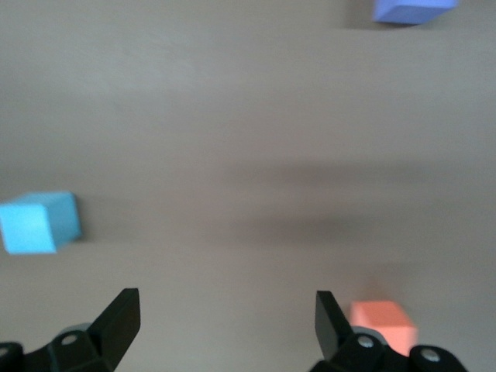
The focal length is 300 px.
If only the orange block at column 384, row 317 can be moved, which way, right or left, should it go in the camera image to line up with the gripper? left
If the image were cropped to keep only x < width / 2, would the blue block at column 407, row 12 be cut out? yes
